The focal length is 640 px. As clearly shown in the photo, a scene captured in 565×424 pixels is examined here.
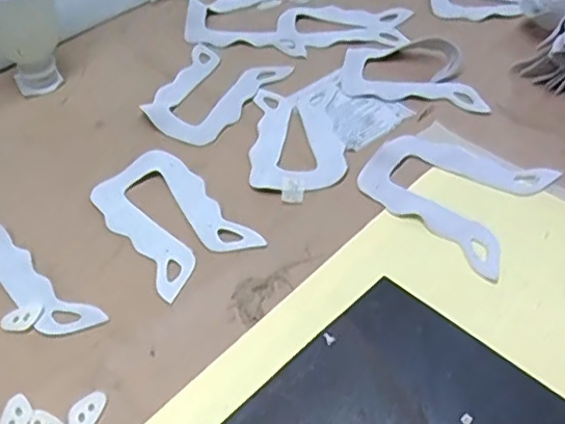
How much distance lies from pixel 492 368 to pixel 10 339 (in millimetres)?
283

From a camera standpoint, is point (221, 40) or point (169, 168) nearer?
point (169, 168)

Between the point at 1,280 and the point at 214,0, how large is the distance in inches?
14.42

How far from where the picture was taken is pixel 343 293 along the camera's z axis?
43.4 centimetres

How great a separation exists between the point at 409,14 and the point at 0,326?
453 millimetres

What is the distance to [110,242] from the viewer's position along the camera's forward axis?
445 millimetres

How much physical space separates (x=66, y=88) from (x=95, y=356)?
283mm

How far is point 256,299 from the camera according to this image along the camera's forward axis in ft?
1.345

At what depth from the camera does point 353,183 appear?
47.1 cm

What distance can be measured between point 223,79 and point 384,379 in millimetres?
320

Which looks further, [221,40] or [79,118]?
[221,40]

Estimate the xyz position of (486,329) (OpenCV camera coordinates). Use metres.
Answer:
(0.124, 0.072, 0.389)

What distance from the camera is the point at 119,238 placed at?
0.447 meters

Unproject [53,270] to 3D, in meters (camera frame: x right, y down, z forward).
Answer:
(-0.152, 0.039, 0.429)

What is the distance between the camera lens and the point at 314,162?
0.486 m

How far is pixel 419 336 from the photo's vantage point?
1.187 feet

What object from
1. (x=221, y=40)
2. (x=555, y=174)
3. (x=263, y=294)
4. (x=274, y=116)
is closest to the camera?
(x=263, y=294)

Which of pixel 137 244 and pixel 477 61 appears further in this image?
pixel 477 61

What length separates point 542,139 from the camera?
1.633ft

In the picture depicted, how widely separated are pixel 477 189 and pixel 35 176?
1.085 ft

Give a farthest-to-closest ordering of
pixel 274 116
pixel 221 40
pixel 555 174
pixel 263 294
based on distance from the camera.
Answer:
pixel 221 40 → pixel 274 116 → pixel 555 174 → pixel 263 294

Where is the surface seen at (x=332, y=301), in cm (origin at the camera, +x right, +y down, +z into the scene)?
(3.4, 6.1, 43.3)

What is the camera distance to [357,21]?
0.617 meters
